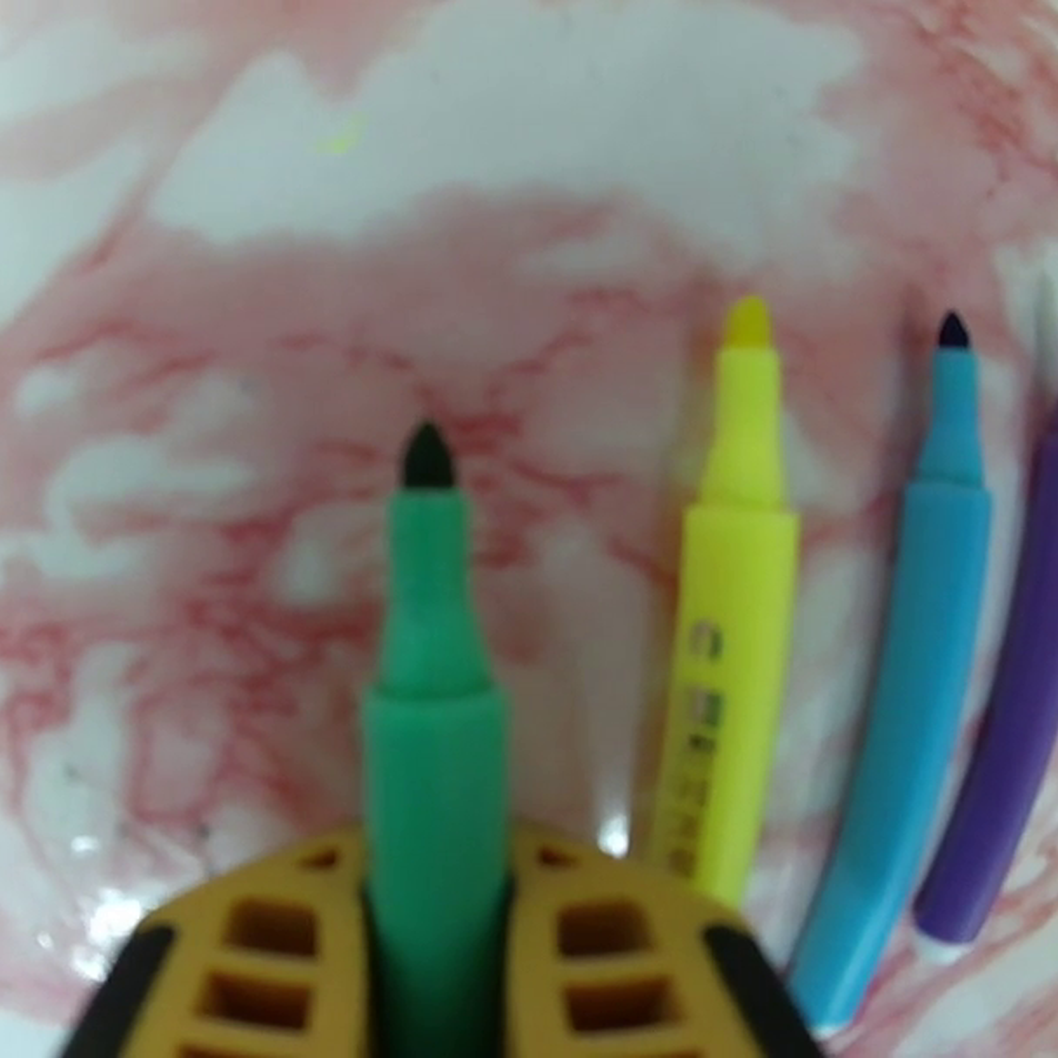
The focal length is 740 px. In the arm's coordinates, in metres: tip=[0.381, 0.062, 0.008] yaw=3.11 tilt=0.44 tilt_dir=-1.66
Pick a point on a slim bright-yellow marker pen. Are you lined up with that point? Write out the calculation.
Slim bright-yellow marker pen: pixel (740, 538)
Going straight down, the gripper lands at: (466, 864)
Gap right in the image ~ 0.032 m
Gap up in the image ~ 0.045 m
Image right, in the arm's axes = (cos(yaw), sin(yaw)) = (cos(3.11), sin(3.11)) = (-1.000, 0.032)
Image up, in the arm's axes = (-sin(yaw), cos(yaw)) = (-0.032, -1.000)
Move = gap right * image right + gap up * image up = 0.032 * (-1.000, 0.032) + 0.045 * (-0.032, -1.000) = (-0.033, -0.044) m
Goal = tip + move = (0.381, 0.062) + (-0.033, -0.044) = (0.348, 0.018) m
Length of the move = sqrt((-0.033)**2 + (-0.044)**2) = 0.055 m
Lined up (within 0.02 m)? 0.055 >= 0.02, so no
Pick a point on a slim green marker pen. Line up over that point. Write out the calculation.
Slim green marker pen: pixel (432, 710)
Going straight down, the gripper lands at: (466, 864)
Gap right in the image ~ -0.004 m
Gap up in the image ~ 0.032 m
Image right, in the arm's axes = (cos(yaw), sin(yaw)) = (cos(3.11), sin(3.11)) = (-1.000, 0.032)
Image up, in the arm's axes = (-sin(yaw), cos(yaw)) = (-0.032, -1.000)
Move = gap right * image right + gap up * image up = -0.004 * (-1.000, 0.032) + 0.032 * (-0.032, -1.000) = (0.003, -0.032) m
Goal = tip + move = (0.381, 0.062) + (0.003, -0.032) = (0.384, 0.030) m
Length of the move = sqrt(0.003**2 + (-0.032)**2) = 0.032 m
Lined up to begin with (within 0.02 m)? 0.032 >= 0.02, so no
